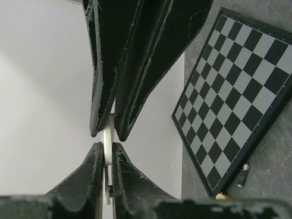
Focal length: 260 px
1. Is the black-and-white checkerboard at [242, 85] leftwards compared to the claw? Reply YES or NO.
NO
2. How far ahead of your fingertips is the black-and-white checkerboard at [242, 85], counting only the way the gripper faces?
Roughly 0.262 metres ahead of the tips.
